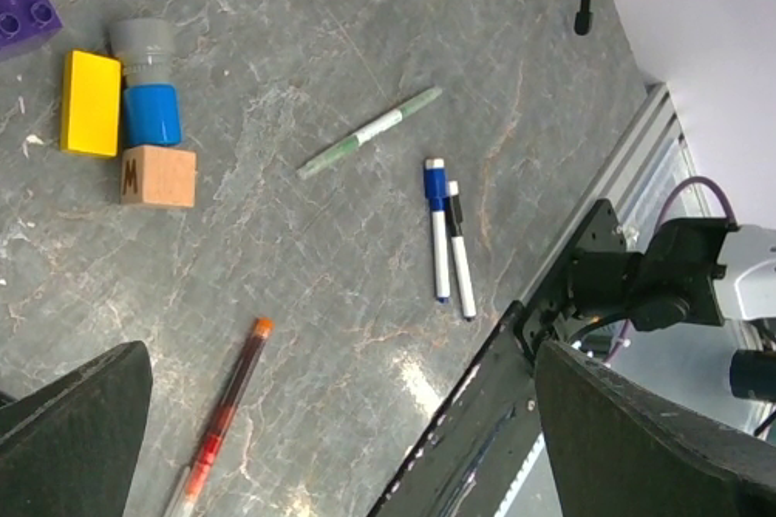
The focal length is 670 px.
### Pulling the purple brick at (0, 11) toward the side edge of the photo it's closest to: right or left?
left

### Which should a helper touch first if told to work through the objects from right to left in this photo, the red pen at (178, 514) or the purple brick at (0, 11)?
the red pen

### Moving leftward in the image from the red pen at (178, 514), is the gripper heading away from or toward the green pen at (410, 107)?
away from

